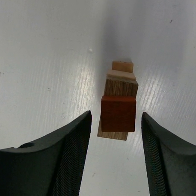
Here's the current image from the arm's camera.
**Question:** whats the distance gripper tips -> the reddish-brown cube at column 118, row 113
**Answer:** 0.8 centimeters

